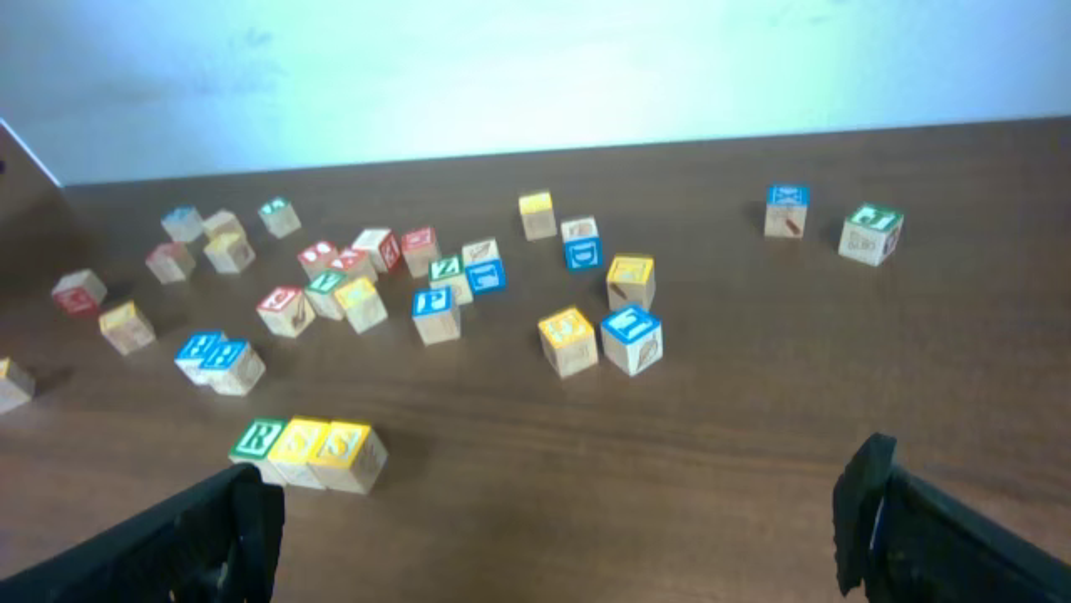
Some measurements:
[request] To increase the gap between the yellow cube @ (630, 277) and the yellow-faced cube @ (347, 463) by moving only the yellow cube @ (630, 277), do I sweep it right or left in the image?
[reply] right
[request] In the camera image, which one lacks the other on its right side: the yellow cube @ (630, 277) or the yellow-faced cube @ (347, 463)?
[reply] the yellow cube
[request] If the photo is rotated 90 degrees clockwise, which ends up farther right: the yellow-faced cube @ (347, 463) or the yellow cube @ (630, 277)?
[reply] the yellow cube
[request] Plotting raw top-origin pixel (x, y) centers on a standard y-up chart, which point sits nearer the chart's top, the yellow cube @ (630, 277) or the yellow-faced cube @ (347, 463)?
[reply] the yellow-faced cube
